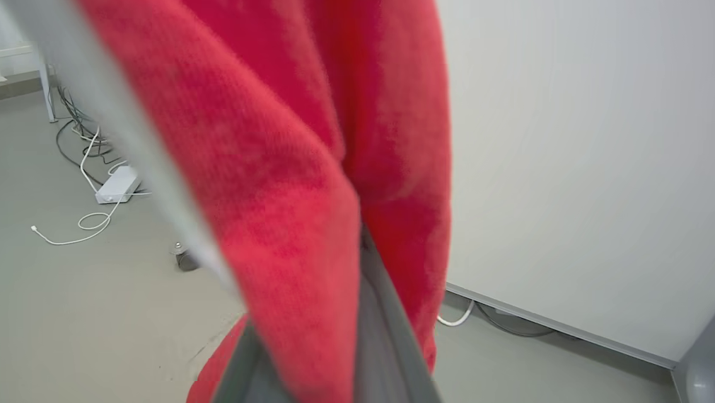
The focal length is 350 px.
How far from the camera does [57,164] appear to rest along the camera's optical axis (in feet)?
3.86

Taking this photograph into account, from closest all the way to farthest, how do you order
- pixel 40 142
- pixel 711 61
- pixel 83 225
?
1. pixel 711 61
2. pixel 83 225
3. pixel 40 142

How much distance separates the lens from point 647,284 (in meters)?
0.54

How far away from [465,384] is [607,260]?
11.98 inches

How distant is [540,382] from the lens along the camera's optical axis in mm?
631

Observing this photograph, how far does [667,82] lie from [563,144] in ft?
0.44

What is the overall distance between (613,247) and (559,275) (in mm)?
93

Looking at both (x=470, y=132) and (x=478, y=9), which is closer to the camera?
(x=478, y=9)

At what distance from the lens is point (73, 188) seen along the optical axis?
105.2cm

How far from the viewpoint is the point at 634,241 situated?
1.718ft

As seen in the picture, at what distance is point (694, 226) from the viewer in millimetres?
481

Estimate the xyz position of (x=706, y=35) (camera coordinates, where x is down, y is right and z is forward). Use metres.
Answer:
(-0.185, 0.392, 0.381)

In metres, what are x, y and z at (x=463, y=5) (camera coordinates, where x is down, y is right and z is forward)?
(-0.269, 0.145, 0.467)

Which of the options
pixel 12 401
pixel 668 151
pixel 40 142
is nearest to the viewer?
pixel 668 151

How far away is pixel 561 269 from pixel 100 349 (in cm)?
82.9

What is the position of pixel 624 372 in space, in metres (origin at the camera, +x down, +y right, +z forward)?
(0.308, 0.480, 0.653)

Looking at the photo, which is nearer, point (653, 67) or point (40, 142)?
point (653, 67)

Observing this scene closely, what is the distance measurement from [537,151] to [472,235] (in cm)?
18.4

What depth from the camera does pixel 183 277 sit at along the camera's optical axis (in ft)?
2.53

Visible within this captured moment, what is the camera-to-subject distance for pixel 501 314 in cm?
74.6

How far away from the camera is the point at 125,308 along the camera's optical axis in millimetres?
690

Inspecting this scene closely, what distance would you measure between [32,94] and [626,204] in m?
2.87

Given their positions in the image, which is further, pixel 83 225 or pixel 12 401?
pixel 83 225
